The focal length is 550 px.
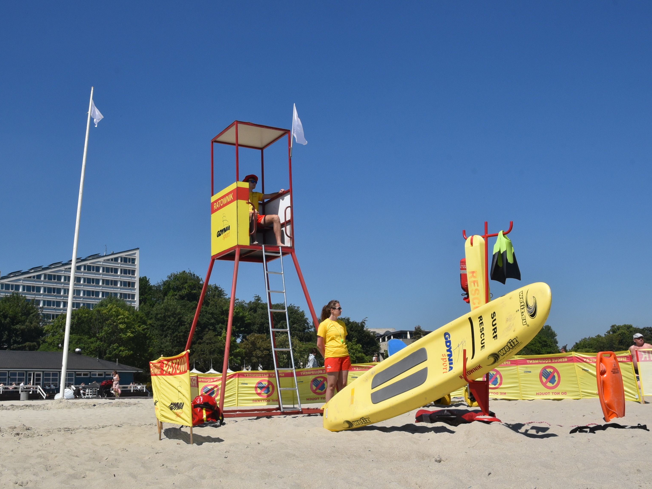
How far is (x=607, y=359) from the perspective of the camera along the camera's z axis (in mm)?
6281

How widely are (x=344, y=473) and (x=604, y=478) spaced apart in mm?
2035

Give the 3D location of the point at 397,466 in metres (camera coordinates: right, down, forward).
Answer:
(0.64, 1.99, 4.95)

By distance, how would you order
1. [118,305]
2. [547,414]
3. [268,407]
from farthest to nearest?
[118,305] > [268,407] > [547,414]

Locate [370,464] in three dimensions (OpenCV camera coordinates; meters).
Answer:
(0.40, 2.01, 5.05)

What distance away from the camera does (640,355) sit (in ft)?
34.8

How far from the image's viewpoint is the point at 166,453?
5.68m

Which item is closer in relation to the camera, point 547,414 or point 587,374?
point 547,414

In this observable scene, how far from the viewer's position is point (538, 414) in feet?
26.9

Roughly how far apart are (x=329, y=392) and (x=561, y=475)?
407cm

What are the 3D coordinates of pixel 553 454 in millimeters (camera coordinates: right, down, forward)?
(2084, 1923, 5079)

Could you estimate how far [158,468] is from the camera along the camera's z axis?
4.97 m

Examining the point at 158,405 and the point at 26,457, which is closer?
the point at 26,457

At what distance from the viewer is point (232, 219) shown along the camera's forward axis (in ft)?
35.3

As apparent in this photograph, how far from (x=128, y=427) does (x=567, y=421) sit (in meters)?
6.11

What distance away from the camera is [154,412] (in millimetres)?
11613

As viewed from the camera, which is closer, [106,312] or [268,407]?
[268,407]

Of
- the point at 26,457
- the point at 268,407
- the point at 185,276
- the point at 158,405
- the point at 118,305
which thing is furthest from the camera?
the point at 185,276

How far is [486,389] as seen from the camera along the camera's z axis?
21.6 feet

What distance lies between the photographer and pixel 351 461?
5.22 meters

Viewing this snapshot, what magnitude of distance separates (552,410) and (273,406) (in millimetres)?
5599

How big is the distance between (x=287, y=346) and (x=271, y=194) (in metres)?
42.7

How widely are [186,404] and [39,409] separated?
32.0 ft
